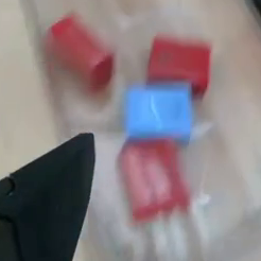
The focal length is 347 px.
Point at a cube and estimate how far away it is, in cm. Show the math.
Location: (158, 110)
Edges: (124, 112), (192, 112)
Size in pixels = 192 - 124 = 68 px
Physical size ≈ 5.7 cm
Depth = focal length * physical size / size in pixels = 347 * 5.7 / 68 = 29.1 cm
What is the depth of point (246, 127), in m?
0.322
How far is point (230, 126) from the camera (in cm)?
32.1
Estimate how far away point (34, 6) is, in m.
0.355
